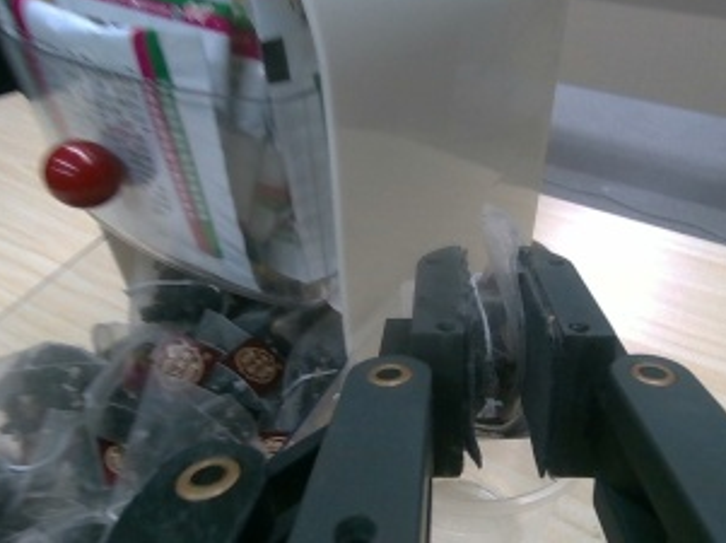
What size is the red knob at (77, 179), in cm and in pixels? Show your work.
Real size ~ 1.7 cm
Edge pixels: (63, 203), (98, 145)
Size in pixels = sqrt((98 - 63)**2 + (203 - 145)**2) = 68 px
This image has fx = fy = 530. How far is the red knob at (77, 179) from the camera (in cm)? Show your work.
Distance = focal length * real size / size in pixels = 530 * 1.7 / 68 = 13.2 cm
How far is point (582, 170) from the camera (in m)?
1.79
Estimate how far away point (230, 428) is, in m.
0.17
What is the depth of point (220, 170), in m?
0.12
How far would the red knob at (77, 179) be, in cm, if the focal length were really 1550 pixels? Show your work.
Distance = focal length * real size / size in pixels = 1550 * 1.7 / 68 = 38.8 cm
